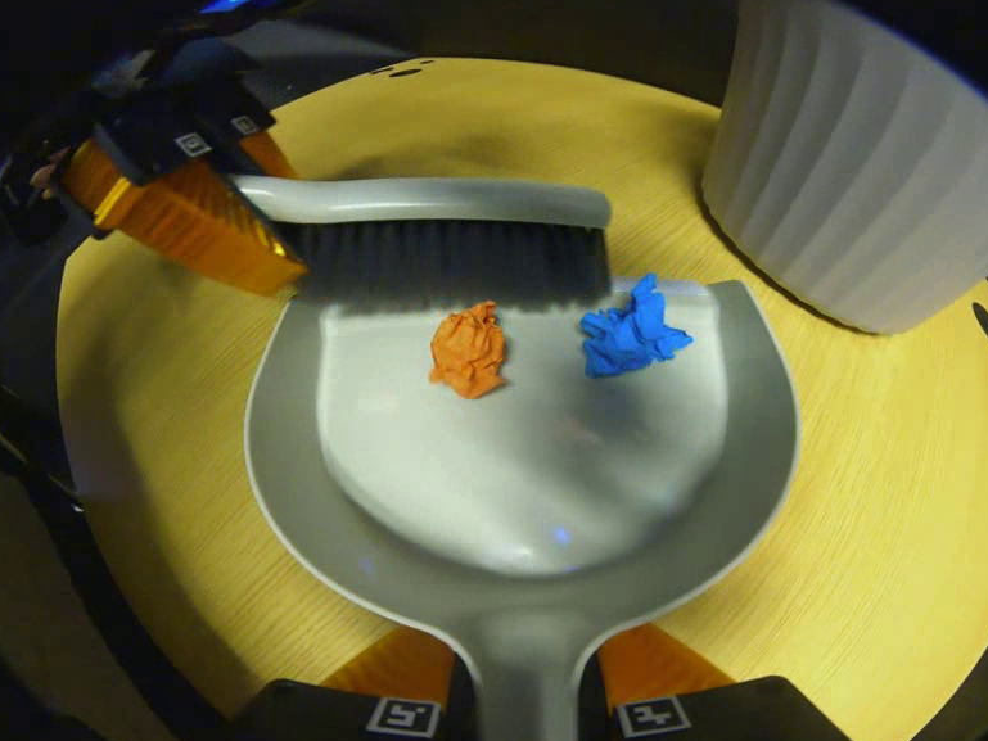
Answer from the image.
The breadth of the orange paper wad is about 3.4 cm.
The distance of the orange paper wad at pixel (x=470, y=348) from the grey dustpan at pixel (x=523, y=461) is about 6.1 cm.
